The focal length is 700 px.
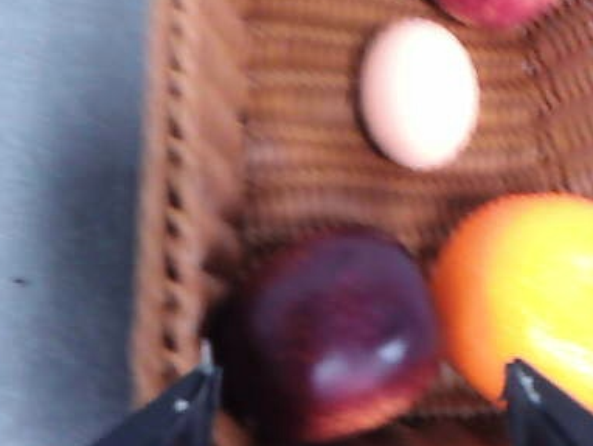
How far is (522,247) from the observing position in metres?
0.217

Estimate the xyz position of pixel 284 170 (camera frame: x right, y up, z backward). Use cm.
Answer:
(-0.4, 2.0, -26.9)

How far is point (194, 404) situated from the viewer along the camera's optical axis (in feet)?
0.369

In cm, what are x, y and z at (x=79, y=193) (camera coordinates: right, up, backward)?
(-7.7, 1.1, -26.2)

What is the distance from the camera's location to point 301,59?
0.287 m

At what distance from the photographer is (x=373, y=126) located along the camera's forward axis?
0.265 meters

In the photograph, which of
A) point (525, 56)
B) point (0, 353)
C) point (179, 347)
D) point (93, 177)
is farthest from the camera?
point (525, 56)

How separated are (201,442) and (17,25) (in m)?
0.216

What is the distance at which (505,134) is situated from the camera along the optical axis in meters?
0.297

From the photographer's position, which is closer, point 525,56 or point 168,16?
point 168,16

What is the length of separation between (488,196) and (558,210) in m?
0.062

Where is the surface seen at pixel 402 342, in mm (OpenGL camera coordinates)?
(30, -33, -195)

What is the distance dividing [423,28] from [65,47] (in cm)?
13.6

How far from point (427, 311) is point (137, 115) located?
0.140 metres

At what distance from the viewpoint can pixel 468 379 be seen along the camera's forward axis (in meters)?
0.229

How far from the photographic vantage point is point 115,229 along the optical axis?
260 millimetres

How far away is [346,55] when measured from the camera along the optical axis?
0.292 metres

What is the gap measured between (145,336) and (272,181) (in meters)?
0.095

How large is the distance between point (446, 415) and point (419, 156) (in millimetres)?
95

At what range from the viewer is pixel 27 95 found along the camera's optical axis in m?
0.270

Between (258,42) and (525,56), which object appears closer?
(258,42)

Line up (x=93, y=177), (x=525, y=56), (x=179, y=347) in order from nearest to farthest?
(x=179, y=347), (x=93, y=177), (x=525, y=56)

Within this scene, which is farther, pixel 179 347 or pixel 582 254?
pixel 582 254
